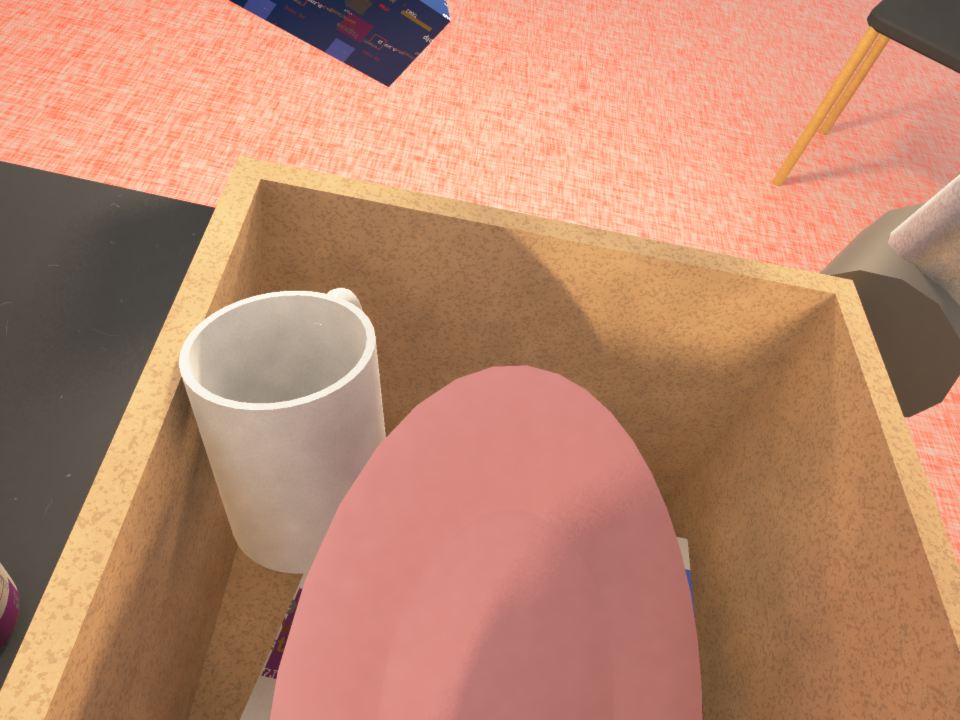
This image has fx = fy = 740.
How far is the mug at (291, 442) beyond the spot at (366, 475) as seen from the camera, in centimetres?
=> 4.9
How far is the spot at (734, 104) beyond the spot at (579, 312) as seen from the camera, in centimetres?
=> 181.9
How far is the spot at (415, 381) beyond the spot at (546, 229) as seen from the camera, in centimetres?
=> 8.7
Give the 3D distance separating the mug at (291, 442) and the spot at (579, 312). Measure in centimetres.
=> 18.3
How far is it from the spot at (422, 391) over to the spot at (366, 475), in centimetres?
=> 24.2
